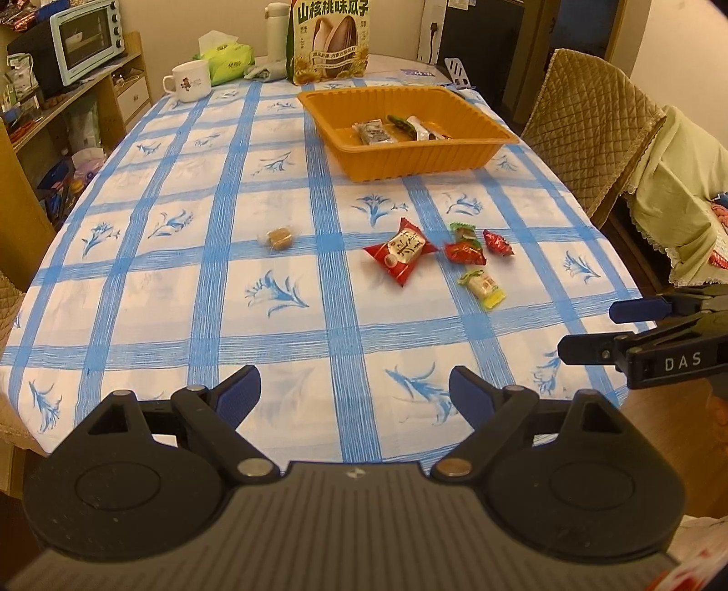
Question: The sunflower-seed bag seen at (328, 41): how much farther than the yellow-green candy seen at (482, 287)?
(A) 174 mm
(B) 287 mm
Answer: (B) 287 mm

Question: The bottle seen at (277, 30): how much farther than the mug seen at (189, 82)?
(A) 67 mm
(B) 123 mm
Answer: (B) 123 mm

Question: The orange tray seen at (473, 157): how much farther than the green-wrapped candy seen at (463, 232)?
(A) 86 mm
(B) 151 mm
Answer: (A) 86 mm

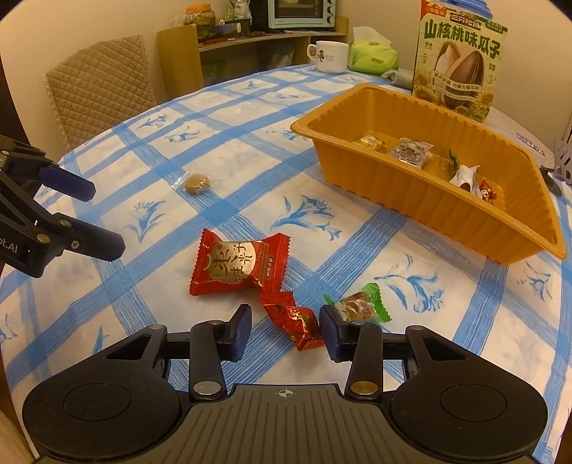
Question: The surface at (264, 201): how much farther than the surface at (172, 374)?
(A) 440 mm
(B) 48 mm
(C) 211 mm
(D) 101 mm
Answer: (D) 101 mm

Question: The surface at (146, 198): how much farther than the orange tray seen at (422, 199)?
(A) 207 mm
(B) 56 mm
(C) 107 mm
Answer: (B) 56 mm

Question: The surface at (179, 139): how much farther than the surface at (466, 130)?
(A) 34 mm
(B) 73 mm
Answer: (B) 73 mm

